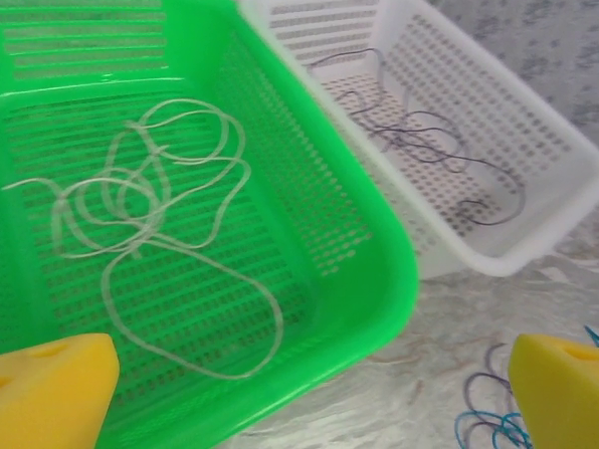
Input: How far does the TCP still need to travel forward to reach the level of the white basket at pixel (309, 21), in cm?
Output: 42.2
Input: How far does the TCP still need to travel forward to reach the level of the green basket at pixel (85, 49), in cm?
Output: 32.0
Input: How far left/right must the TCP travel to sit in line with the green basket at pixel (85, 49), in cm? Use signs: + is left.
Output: 21.0
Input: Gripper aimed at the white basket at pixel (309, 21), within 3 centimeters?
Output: No
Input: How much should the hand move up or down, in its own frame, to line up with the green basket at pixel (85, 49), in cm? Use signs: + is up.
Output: 4.9
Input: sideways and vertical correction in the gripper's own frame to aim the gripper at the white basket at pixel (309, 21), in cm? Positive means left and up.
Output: [0.3, 7.1]
